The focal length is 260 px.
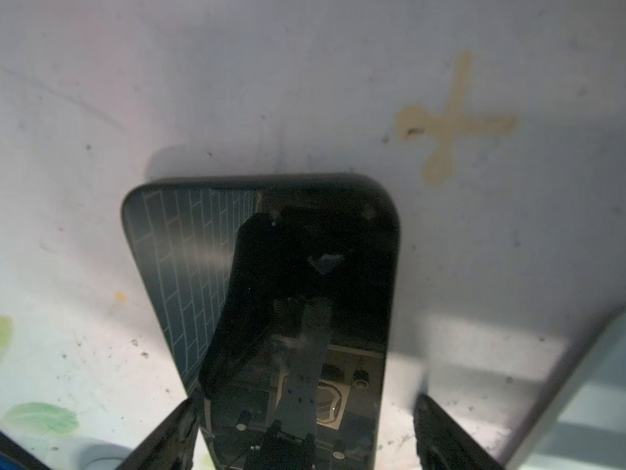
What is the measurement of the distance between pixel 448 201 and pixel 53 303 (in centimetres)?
14.2

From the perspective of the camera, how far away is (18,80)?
0.224ft

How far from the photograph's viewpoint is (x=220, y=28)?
0.193ft

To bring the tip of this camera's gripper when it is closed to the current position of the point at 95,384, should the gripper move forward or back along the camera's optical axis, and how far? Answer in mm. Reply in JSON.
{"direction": "forward", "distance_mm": 25}

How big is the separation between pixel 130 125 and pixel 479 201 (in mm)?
89

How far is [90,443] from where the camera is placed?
137mm

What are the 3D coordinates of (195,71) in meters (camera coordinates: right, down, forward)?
(-0.027, -0.035, 0.062)

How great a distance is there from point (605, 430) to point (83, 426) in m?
0.222

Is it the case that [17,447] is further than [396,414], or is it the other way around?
[17,447]

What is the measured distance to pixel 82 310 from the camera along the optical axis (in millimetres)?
97

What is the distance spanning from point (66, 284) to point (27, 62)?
0.217 feet

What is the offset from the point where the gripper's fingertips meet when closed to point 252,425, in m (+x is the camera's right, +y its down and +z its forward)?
(-0.020, 0.012, 0.009)

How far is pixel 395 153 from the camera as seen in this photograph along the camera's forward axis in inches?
2.49

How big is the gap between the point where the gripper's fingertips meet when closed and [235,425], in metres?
0.032

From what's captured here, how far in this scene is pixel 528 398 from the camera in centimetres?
8.4

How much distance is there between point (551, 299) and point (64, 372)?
190 millimetres

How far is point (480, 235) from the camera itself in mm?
68

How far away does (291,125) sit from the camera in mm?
64

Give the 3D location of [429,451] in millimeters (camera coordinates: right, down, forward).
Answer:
(35, 62, 76)

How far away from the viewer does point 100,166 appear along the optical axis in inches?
2.92

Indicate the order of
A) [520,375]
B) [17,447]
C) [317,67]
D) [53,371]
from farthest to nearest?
[17,447] > [53,371] > [520,375] > [317,67]

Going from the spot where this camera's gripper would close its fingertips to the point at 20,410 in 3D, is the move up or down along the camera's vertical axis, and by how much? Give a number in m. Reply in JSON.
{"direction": "down", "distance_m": 0.033}

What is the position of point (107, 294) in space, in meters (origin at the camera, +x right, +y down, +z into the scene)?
(-0.075, 0.020, 0.092)

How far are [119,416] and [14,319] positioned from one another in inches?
2.45

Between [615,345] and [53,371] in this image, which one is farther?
[53,371]

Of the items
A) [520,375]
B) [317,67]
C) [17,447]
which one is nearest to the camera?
[317,67]

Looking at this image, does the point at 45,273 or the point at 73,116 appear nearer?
the point at 73,116
